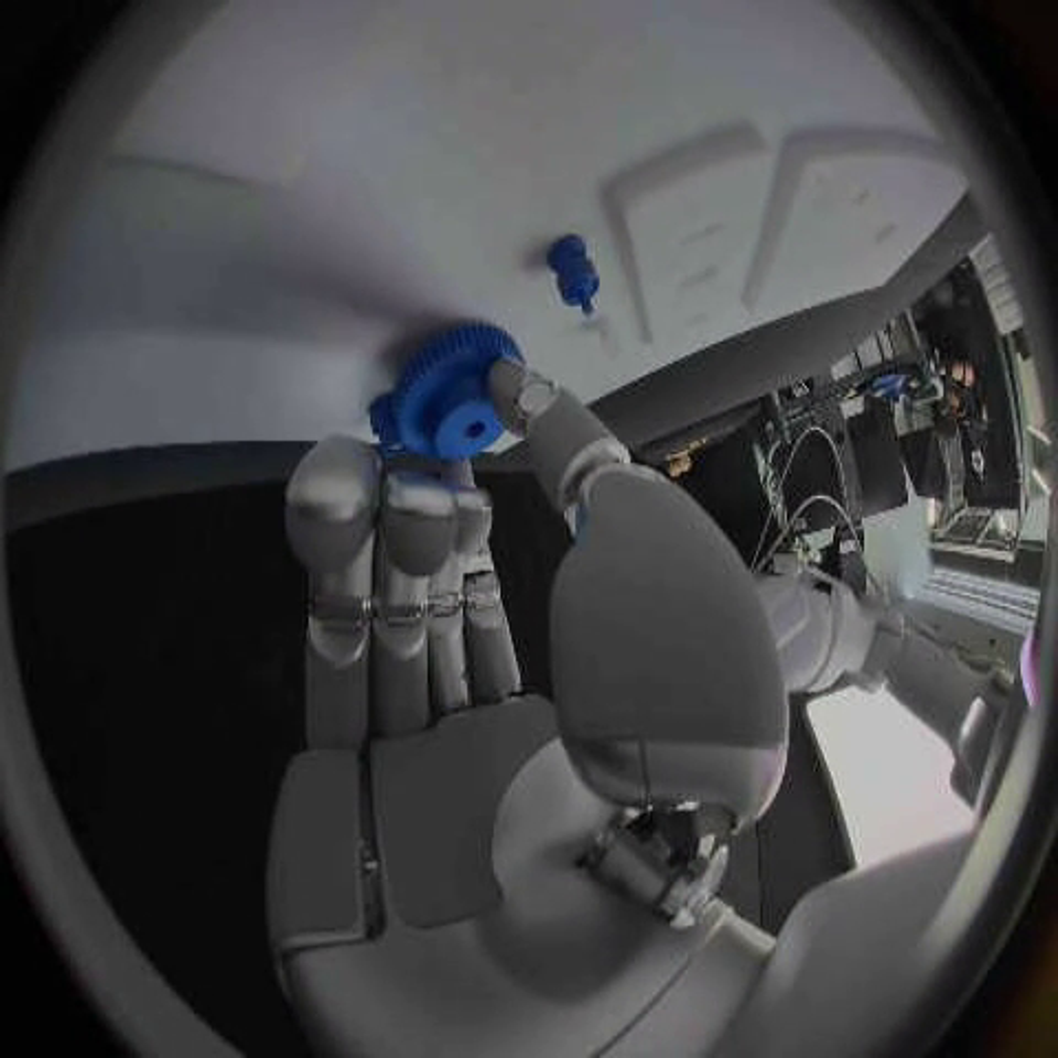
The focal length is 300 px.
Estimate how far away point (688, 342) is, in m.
0.171
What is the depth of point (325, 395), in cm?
10.7
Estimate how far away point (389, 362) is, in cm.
10.7
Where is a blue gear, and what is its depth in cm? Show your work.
Position in the image: (439, 406)
Edge pixels: (412, 359), (493, 440)
Size in the image = sqrt((493 - 412)^2 + (440 - 359)^2) = 115 px
Physical size: about 4.7 cm
Depth = focal length * physical size / size in the image = 300 * 4.7 / 115 = 12.3 cm
